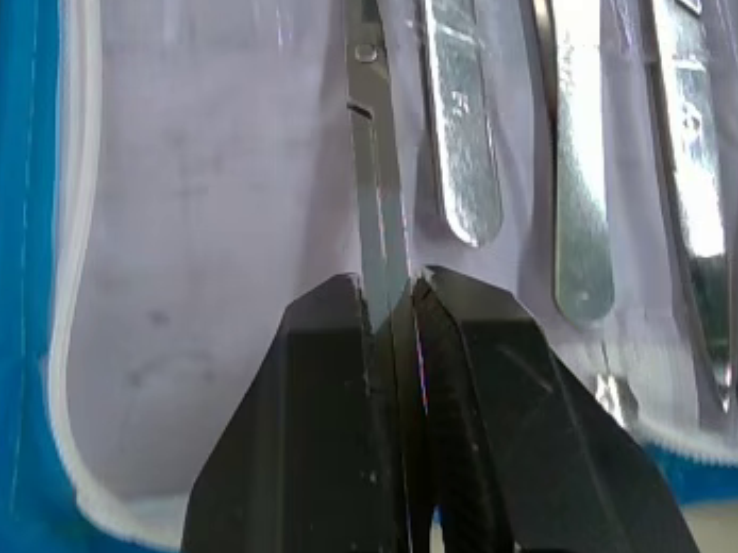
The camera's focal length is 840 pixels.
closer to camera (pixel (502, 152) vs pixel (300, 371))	Pixel (300, 371)
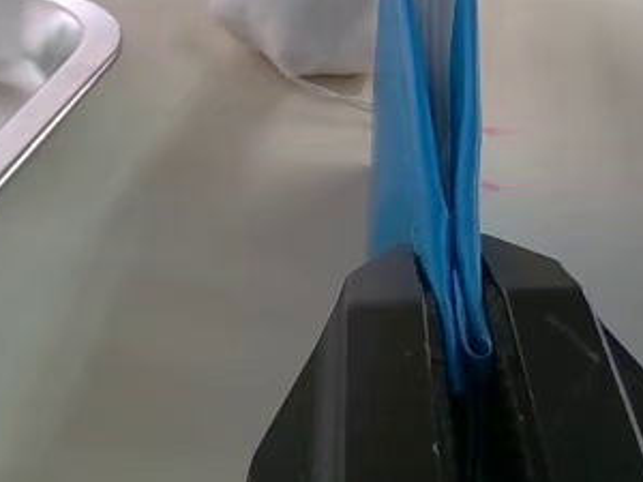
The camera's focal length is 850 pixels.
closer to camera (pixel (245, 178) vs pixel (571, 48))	Pixel (245, 178)
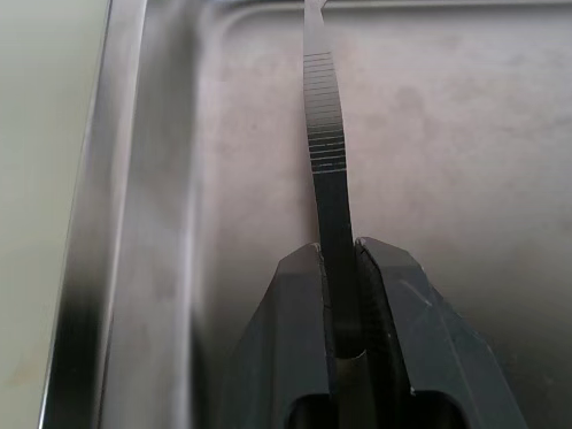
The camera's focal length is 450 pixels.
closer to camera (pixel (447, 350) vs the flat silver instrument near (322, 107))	Pixel (447, 350)
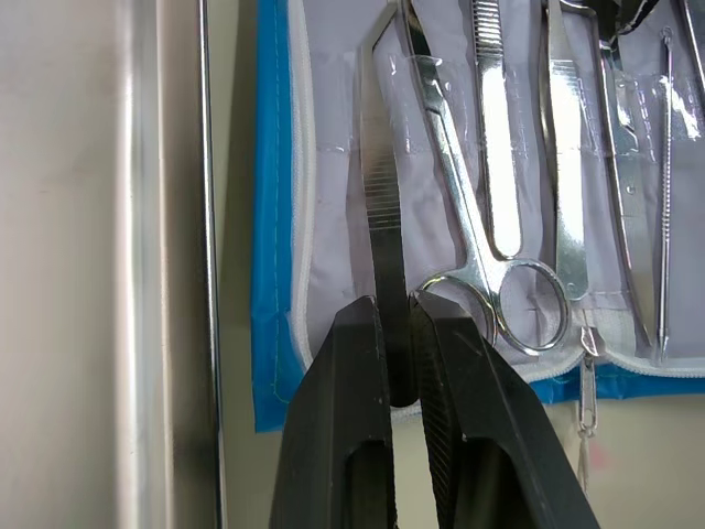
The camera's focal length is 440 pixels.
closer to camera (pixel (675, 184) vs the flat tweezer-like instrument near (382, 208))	The flat tweezer-like instrument near (382, 208)
